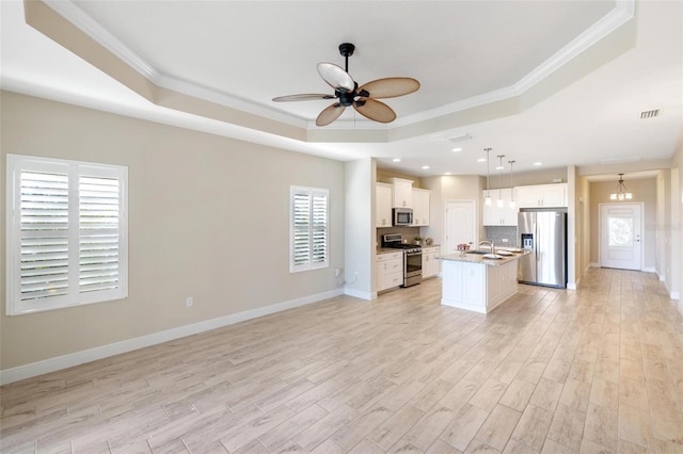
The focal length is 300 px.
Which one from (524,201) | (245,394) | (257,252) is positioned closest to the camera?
(245,394)

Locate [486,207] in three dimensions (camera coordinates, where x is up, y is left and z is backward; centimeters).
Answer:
(52, -384, -794)

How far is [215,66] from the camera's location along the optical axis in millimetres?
3004

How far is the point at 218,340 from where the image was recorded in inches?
151

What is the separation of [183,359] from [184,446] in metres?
1.45

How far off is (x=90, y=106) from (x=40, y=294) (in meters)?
2.02

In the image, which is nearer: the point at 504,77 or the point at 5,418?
the point at 5,418

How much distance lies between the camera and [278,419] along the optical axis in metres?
2.32

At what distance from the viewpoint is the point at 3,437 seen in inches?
84.0

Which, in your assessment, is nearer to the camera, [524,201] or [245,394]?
[245,394]

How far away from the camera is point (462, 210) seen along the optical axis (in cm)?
797

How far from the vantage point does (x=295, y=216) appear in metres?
5.25

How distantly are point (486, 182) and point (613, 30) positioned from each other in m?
6.20

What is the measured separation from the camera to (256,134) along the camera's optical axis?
13.9ft

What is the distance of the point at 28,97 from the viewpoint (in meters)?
2.94

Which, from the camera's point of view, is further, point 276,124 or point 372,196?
point 372,196

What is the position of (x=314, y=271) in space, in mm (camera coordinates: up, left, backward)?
(-826, 507, -5570)

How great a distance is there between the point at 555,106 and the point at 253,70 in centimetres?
321

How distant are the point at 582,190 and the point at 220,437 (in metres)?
8.88

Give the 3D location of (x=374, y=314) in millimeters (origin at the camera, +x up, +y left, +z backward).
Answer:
(-1424, -526, -4832)

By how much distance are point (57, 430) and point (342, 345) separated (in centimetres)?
256

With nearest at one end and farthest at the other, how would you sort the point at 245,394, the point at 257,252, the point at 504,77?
1. the point at 245,394
2. the point at 504,77
3. the point at 257,252

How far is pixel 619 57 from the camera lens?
7.40ft
